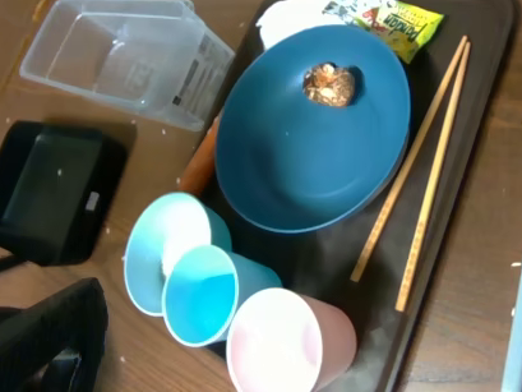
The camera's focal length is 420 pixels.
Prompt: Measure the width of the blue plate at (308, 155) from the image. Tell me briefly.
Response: The breadth of the blue plate at (308, 155) is about 199 millimetres.

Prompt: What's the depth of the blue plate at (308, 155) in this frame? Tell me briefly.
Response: From where the picture was taken, the blue plate at (308, 155) is about 416 millimetres away.

